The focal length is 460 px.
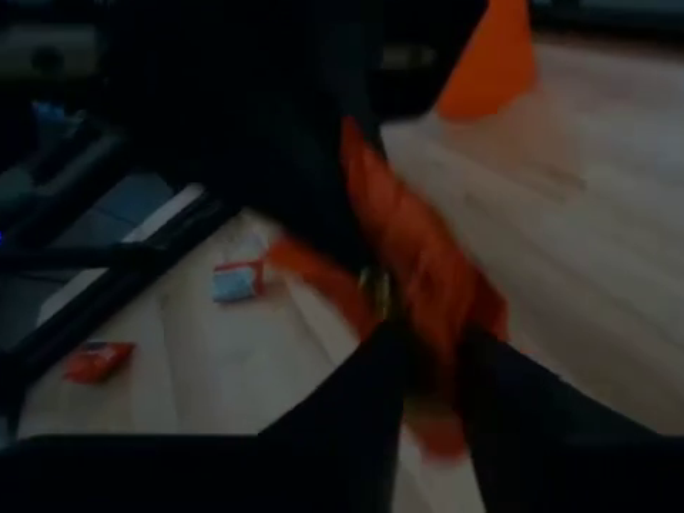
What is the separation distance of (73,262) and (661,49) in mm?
635

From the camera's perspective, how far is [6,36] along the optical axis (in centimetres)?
11.5

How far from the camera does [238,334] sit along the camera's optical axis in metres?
0.435

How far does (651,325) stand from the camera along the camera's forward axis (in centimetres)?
24.4

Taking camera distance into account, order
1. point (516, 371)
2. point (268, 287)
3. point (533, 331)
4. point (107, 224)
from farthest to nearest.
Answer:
point (107, 224) > point (268, 287) > point (533, 331) > point (516, 371)

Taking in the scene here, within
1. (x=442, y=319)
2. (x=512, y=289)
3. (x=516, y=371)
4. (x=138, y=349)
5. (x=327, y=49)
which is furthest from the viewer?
(x=138, y=349)

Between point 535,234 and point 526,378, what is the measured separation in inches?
11.14

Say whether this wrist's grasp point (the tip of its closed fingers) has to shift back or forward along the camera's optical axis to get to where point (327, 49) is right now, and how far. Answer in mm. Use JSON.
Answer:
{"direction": "forward", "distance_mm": 19}

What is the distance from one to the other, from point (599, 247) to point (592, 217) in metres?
0.029

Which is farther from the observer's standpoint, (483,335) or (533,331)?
(533,331)

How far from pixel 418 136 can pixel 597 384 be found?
0.330m

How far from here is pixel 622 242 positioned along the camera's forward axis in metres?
0.286

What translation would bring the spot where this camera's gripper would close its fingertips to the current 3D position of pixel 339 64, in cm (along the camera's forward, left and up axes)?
(2.1, 2.2, 7.2)

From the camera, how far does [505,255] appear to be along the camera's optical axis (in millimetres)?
331

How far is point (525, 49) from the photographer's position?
415 mm

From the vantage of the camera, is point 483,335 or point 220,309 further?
point 220,309

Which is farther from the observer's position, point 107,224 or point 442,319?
point 107,224

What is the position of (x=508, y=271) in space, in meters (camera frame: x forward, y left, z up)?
(0.320, -0.119, -0.011)

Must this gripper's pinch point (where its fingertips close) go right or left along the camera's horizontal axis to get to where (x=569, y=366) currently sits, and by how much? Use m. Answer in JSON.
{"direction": "right", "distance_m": 0.110}

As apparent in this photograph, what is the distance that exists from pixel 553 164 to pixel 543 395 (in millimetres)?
344

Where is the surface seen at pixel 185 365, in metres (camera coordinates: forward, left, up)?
(0.446, 0.144, -0.102)

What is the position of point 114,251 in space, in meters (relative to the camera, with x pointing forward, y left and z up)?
(0.562, 0.262, 0.005)

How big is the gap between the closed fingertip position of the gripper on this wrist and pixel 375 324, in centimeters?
1.4

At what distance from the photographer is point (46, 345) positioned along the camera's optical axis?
588mm

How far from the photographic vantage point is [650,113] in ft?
1.128

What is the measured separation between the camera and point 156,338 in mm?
503

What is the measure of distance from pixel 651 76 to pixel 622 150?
0.309 feet
